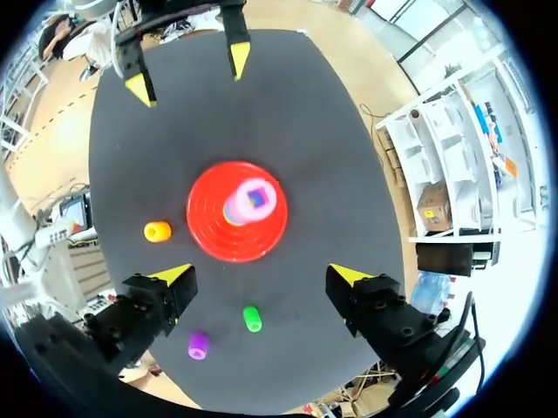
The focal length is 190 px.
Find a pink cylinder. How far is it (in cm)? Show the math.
Position in the image: (253, 202)
Edge pixels: (237, 190), (265, 218)
Size in pixels = √((265 - 237)² + (218 - 190)²) = 40 px
True size ≈ 3.4 cm
Distance = focal length × true size / size in pixels = 190 × 3.4 / 40 = 16.1 cm
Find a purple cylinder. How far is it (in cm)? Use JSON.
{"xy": [198, 346], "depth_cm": 23.1}
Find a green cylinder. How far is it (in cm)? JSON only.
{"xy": [250, 313], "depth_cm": 27.9}
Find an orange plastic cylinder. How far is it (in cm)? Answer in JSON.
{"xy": [158, 231], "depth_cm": 23.6}
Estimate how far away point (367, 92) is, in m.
1.409
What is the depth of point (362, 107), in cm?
134.7
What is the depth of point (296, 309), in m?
0.324
